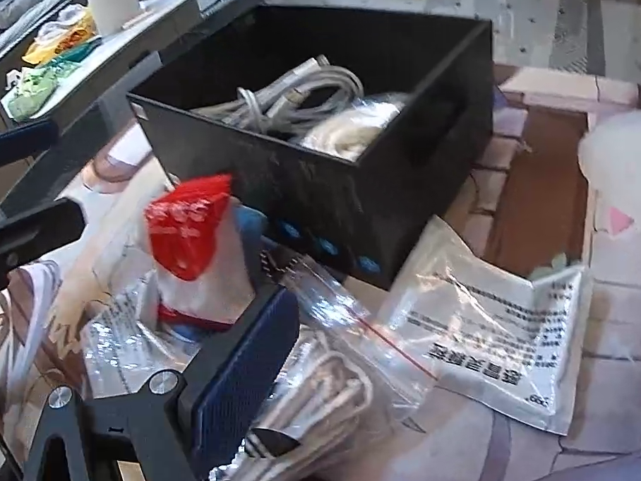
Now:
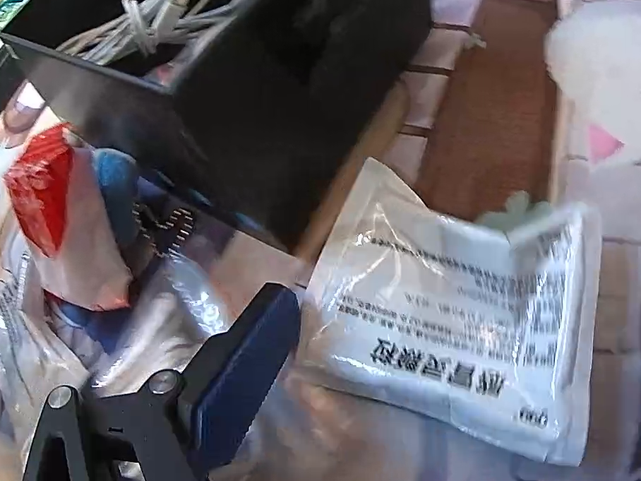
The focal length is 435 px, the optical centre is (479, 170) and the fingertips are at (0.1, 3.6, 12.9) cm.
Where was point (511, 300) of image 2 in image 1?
[530, 324]
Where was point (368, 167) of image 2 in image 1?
[433, 222]
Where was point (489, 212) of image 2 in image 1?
[538, 267]
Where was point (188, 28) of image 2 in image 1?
[292, 120]
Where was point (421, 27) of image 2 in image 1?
[485, 136]
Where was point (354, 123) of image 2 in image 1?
[441, 204]
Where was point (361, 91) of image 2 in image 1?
[448, 181]
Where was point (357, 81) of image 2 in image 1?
[447, 173]
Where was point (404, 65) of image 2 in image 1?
[473, 164]
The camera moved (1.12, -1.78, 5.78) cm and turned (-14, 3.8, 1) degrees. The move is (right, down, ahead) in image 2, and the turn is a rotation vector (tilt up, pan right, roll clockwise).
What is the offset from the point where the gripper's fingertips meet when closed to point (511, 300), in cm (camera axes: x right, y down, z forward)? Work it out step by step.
In image 1: (530, 324)
Lens distortion: small
With the camera's turn undone = (530, 324) rotated by (14, -3.8, -1) degrees = (501, 211)
Shift in y = 211 - 300 = -89 px
Pixels from centre = 211 - 170 = 41 px
Depth = (focal length * move down - pixels from centre * move ahead) / shift = (435 * (-1.78) - 41 * 5.78) / (-89) = (-774.3 - 236.98) / (-89) = -1011.28 / (-89) = 11.4 cm
Right of the camera = (x - centre x) * depth / focal length = (511 - 479) * 11.4 / 435 = 0.8 cm
Down from the camera = (y - centre y) * depth / focal length = (300 - 170) * 11.4 / 435 = 3.4 cm
From the fingertips = (right, down, depth) - fingertips = (0.8, 3.4, 11.4) - (0.1, 3.6, 12.9) = (0.7, -0.2, -1.5) cm
Between the fingers? yes
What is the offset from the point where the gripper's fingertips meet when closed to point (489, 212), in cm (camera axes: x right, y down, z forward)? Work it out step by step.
In image 1: (538, 267)
Lens distortion: small
With the camera's turn undone = (538, 267) rotated by (14, -3.8, -1) degrees = (508, 158)
Shift in y = 158 - 212 = -54 px
Pixels from centre = 158 - 170 = -12 px
Depth = (focal length * move down - pixels from centre * move ahead) / shift = (435 * (-1.78) - (-12) * 5.78) / (-54) = (-774.3 - (-69.36)) / (-54) = -704.94 / (-54) = 13.1 cm
Right of the camera = (x - centre x) * depth / focal length = (489 - 479) * 13.1 / 435 = 0.3 cm
Down from the camera = (y - centre y) * depth / focal length = (212 - 170) * 13.1 / 435 = 1.3 cm
From the fingertips = (right, down, depth) - fingertips = (0.3, 1.3, 13.1) - (0.1, 3.6, 12.9) = (0.2, -2.3, 0.2) cm
Between the fingers? no
